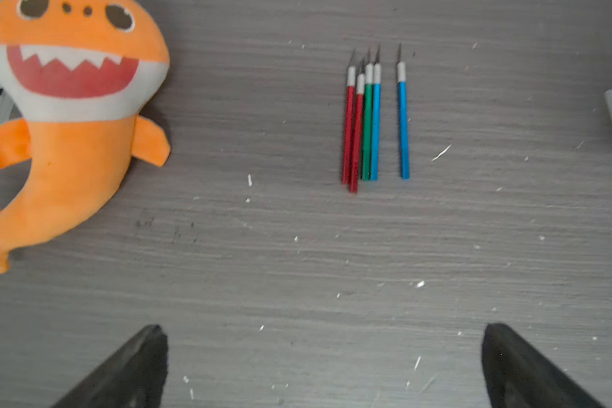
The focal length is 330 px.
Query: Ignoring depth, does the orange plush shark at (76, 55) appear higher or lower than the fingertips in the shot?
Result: higher
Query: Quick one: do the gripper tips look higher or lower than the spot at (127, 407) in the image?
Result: higher
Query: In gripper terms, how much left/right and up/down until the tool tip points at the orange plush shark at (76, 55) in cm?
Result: 18.3 to the left and 4.2 up
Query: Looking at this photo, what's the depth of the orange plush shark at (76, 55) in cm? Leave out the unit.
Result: 24.8
